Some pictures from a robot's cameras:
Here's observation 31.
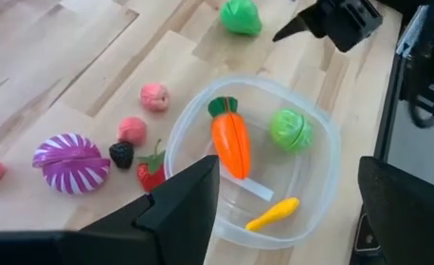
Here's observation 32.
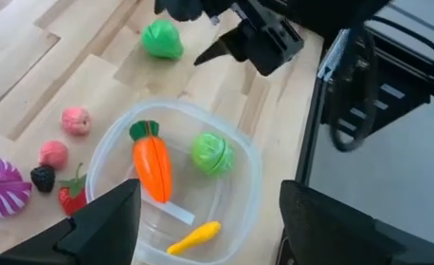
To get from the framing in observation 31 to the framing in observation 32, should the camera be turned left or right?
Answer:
right
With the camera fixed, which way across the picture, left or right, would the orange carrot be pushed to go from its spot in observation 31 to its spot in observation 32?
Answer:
left
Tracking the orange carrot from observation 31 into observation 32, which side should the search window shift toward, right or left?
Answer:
left
